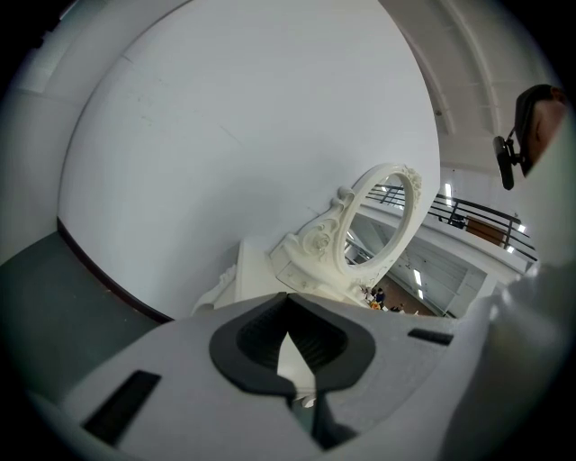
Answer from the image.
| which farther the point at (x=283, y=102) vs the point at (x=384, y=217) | point at (x=384, y=217) |
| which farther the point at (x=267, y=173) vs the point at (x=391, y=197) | point at (x=391, y=197) |
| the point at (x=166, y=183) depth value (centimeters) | 35 |
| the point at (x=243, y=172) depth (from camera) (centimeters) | 42 |
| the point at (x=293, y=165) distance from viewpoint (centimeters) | 45 |
